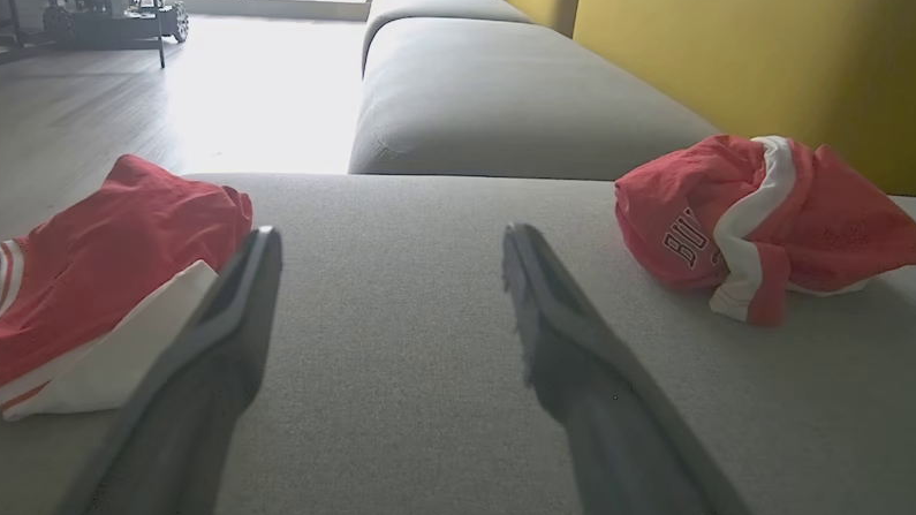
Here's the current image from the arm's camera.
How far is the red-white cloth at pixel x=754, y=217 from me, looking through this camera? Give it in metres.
0.344m
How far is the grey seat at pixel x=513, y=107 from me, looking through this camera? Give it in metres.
0.835m
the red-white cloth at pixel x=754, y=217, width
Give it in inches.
4.4in
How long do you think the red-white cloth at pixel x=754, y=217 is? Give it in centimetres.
15.7cm
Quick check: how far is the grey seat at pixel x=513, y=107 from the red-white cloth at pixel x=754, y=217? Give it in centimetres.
51.3cm
